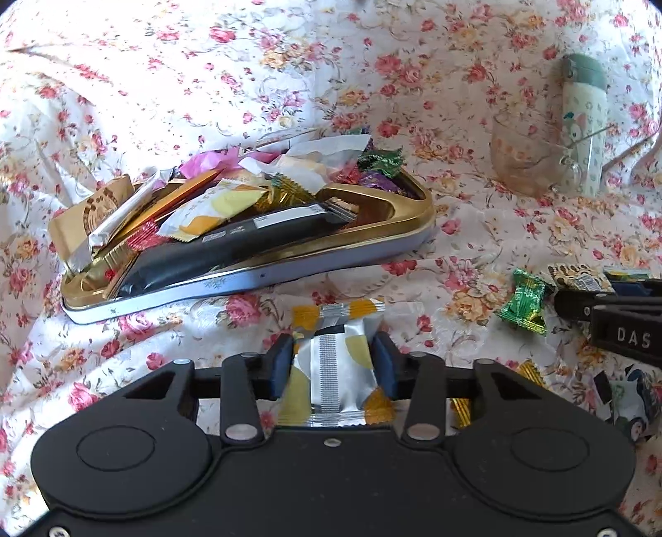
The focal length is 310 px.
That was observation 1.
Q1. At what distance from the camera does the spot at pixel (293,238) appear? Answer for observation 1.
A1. 16cm

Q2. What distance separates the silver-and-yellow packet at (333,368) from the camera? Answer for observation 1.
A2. 13cm

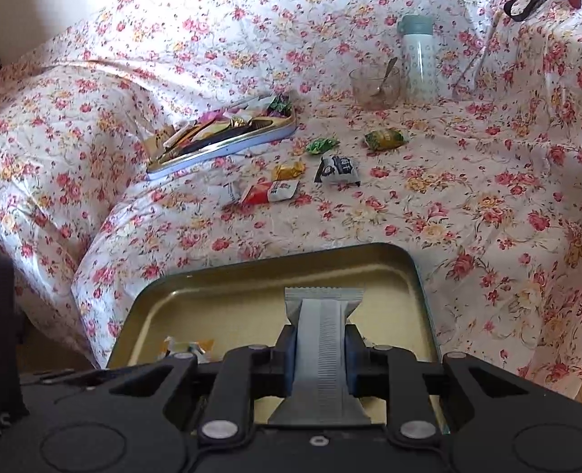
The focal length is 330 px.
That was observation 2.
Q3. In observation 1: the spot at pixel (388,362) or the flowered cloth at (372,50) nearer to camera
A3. the spot at pixel (388,362)

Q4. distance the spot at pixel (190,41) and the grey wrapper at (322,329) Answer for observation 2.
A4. 68cm

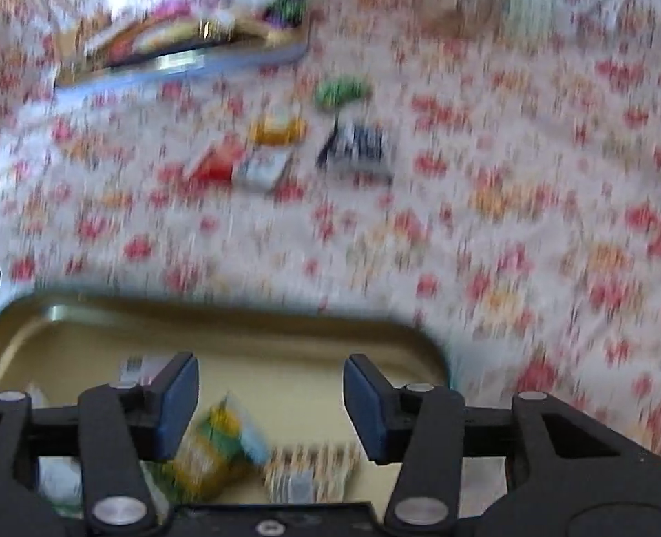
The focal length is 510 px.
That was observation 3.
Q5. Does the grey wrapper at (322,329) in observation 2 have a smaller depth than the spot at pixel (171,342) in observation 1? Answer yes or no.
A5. yes

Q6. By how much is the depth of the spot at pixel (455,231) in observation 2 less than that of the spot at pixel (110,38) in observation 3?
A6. 19cm

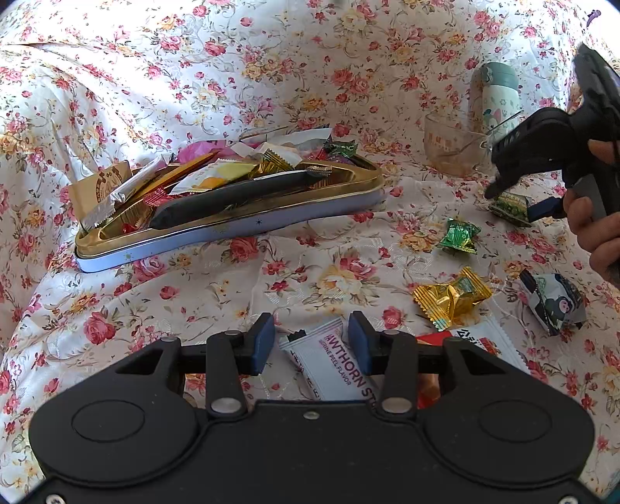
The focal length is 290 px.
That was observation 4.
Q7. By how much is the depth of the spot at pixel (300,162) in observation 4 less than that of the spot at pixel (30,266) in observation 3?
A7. 9cm

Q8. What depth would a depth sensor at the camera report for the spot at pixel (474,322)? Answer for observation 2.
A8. 29cm

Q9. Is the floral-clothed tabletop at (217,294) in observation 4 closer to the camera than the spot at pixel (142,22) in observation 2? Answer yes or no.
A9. yes

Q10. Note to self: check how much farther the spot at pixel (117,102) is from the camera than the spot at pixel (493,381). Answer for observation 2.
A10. 55cm

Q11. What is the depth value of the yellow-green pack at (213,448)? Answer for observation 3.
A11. 25cm

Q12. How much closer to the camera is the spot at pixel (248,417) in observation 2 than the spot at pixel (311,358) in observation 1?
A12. 7cm

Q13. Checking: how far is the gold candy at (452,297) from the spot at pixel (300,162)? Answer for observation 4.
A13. 18cm

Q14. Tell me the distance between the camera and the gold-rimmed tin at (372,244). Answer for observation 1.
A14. 19cm

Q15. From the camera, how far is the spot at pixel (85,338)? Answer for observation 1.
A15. 16cm

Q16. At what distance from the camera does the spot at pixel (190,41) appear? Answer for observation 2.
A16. 59cm

